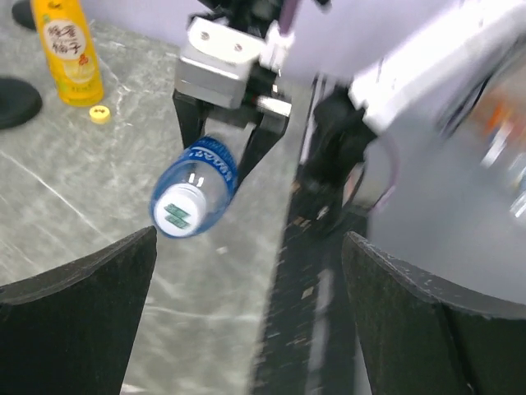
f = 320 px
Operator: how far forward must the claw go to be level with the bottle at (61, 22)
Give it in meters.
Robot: Around 0.354m forward.
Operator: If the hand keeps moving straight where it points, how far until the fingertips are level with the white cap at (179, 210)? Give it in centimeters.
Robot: Roughly 4.1cm.
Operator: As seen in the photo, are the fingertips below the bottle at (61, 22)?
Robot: Yes.
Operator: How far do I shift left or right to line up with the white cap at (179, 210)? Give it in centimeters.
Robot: Best guess: 4.6cm left.
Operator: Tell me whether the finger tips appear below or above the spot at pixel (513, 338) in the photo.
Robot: The finger tips appear above the spot at pixel (513, 338) in the photo.
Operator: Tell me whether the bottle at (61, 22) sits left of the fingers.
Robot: Yes.
